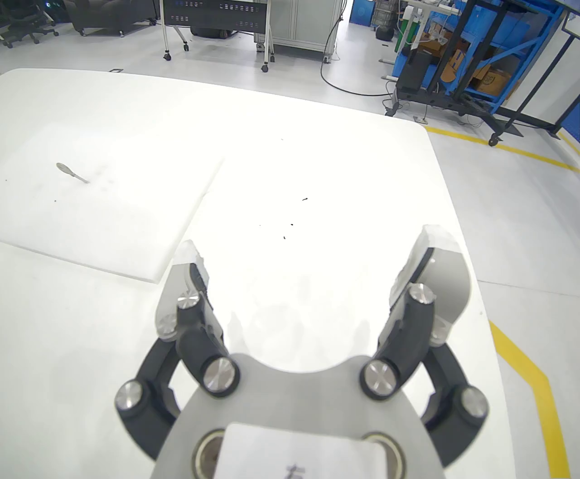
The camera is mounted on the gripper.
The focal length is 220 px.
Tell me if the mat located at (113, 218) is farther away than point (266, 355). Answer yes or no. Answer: yes
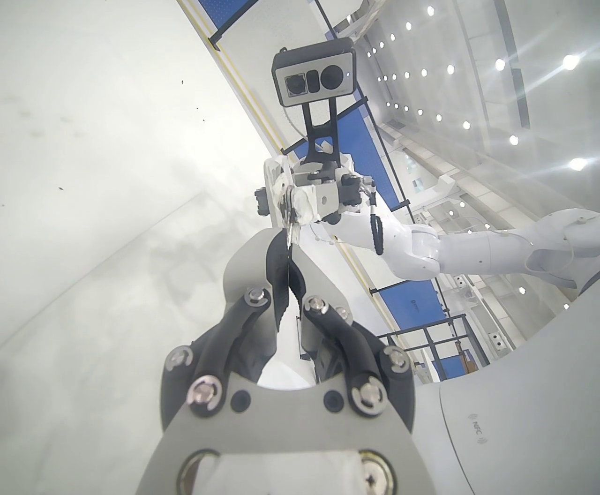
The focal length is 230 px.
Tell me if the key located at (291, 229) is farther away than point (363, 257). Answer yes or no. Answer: no
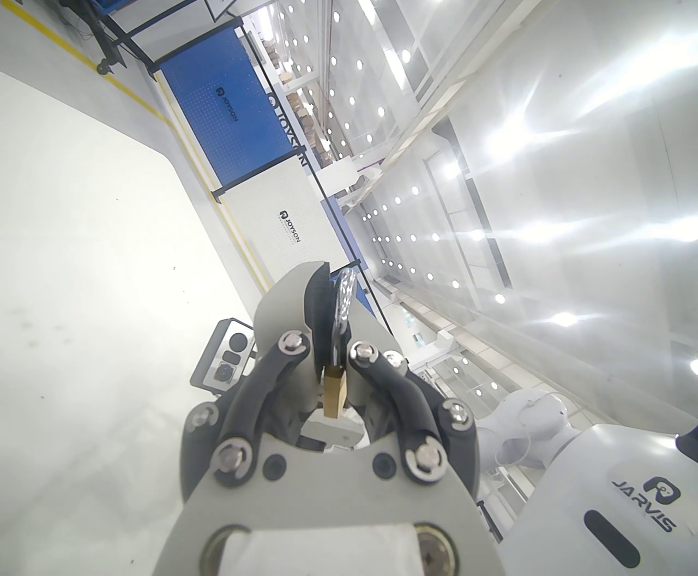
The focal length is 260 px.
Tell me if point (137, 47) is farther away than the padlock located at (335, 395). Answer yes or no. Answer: yes
